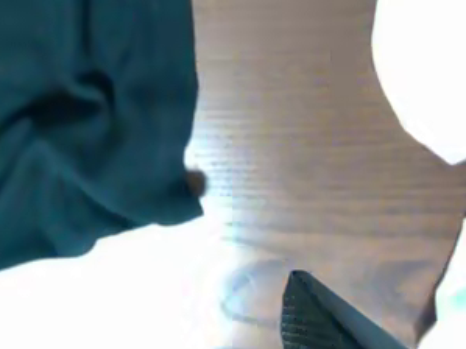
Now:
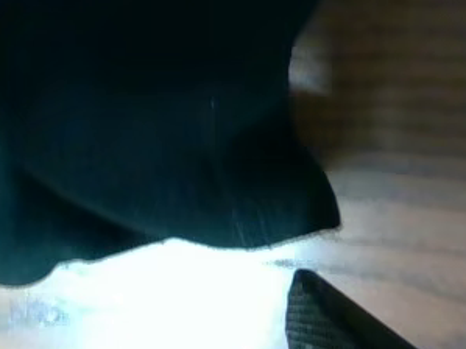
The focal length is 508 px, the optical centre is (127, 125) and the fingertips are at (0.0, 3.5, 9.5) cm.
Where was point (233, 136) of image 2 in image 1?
[166, 185]
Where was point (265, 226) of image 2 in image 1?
[178, 215]
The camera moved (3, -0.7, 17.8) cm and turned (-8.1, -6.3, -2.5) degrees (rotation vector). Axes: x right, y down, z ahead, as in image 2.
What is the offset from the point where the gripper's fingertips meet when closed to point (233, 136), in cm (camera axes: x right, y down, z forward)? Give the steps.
Same point in image 1: (166, 185)
Lens distortion: small, but the point shifts too little to triangulate reliably
Depth ~ 9.4 cm
Right of the camera = (x - centre x) * depth / focal length = (233 - 127) * 9.4 / 508 = 2.0 cm
Down from the camera = (y - centre y) * depth / focal length = (136 - 125) * 9.4 / 508 = 0.2 cm
Offset = (right, down, depth) - fingertips = (2.0, 0.2, 9.4) - (0.0, 3.5, 9.5) = (2.0, -3.3, -0.1) cm
Would the fingertips close on that exact spot? no
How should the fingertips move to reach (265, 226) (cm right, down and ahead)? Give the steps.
Same point in image 1: (178, 215)
Lens distortion: small
Corrected for the turn = (178, 215) rotated by (8.1, 6.3, 2.5) degrees = (232, 146)
Parallax in y = 146 - 226 = -80 px
Pixels from centre = 146 - 125 = 21 px
Depth = (focal length * move down - pixels from centre * move ahead) / parallax = (508 * (-0.7) - 21 * 17.8) / (-80) = (-355.6 - 373.8) / (-80) = -729.4 / (-80) = 9.1 cm
Right of the camera = (x - centre x) * depth / focal length = (265 - 127) * 9.1 / 508 = 2.5 cm
Down from the camera = (y - centre y) * depth / focal length = (226 - 125) * 9.1 / 508 = 1.8 cm
Offset = (right, down, depth) - fingertips = (2.5, 1.8, 9.1) - (0.0, 3.5, 9.5) = (2.5, -1.7, -0.4) cm
Would the fingertips close on that exact spot? maybe
